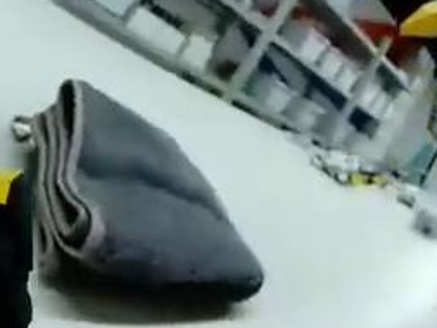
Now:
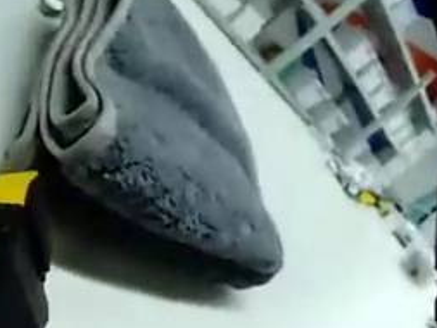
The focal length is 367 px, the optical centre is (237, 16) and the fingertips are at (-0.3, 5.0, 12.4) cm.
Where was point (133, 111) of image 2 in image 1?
[110, 203]
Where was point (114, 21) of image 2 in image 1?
[75, 142]
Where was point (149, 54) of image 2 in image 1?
[109, 154]
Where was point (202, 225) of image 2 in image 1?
[187, 266]
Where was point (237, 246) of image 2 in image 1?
[220, 272]
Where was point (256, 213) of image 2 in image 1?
[230, 243]
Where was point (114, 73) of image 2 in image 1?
[89, 179]
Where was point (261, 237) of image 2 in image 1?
[239, 260]
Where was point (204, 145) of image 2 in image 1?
[173, 207]
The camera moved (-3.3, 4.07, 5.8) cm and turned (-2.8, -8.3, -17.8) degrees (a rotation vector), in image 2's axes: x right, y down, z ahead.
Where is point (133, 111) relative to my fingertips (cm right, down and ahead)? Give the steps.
In image 1: (110, 203)
Lens distortion: too large to triangulate
Estimated depth ≈ 15.8 cm
Right of the camera ≈ -4.7 cm
Down from the camera ≈ 4.3 cm
From the fingertips = (right, down, depth) - fingertips = (-4.7, 4.3, 15.8) - (-0.3, 5.0, 12.4) = (-4.4, -0.7, 3.4) cm
Between the fingers? no
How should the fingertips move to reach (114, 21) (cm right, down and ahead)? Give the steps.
In image 1: (75, 142)
Lens distortion: too large to triangulate
Estimated depth ≈ 20.0 cm
Right of the camera ≈ -7.0 cm
Down from the camera ≈ 0.3 cm
From the fingertips = (right, down, depth) - fingertips = (-7.0, 0.3, 20.0) - (-0.3, 5.0, 12.4) = (-6.7, -4.7, 7.6) cm
Between the fingers? no
